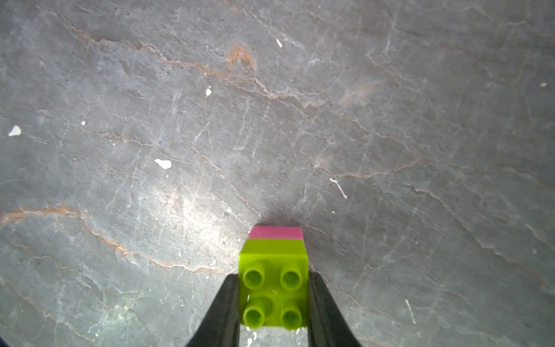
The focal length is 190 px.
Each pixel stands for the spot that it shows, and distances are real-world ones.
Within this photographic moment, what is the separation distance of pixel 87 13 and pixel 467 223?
275mm

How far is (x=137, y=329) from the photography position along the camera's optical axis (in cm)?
13.9

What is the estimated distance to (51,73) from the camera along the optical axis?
0.14 meters

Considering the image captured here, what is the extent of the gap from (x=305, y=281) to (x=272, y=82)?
0.10 m

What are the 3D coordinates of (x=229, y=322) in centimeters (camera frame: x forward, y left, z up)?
(6.1, 1.3, -4.4)

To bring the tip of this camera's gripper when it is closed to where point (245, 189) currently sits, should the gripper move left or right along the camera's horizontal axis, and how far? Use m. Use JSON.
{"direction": "left", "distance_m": 0.018}

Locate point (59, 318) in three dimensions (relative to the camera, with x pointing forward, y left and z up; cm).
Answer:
(14.5, 15.9, -10.2)

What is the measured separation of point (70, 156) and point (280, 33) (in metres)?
0.17

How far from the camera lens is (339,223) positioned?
122 mm

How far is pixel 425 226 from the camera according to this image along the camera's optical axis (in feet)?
0.39

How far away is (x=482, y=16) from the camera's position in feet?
0.36

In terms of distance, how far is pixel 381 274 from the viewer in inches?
4.78

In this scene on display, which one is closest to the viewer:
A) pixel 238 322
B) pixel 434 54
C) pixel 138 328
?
pixel 238 322

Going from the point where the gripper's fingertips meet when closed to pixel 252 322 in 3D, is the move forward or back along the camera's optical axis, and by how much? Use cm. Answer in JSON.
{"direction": "back", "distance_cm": 3.0}

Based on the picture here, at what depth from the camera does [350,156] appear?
0.12 metres

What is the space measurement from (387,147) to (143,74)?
0.538 feet

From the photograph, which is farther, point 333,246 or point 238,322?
point 333,246

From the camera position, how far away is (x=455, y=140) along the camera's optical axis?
0.373 feet

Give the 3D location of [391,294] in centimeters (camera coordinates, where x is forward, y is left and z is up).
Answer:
(12.1, -7.5, -7.1)

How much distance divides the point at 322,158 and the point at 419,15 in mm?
94

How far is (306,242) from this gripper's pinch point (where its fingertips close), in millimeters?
38

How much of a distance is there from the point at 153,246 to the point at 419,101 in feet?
0.63

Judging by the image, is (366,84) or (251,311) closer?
(251,311)

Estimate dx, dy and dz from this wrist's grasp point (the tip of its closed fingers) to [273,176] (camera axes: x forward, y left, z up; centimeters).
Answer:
(3.0, 0.0, 4.9)

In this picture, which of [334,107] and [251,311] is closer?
[251,311]

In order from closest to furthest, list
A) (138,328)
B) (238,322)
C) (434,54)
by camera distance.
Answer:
(238,322) → (434,54) → (138,328)

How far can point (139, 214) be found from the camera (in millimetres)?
135
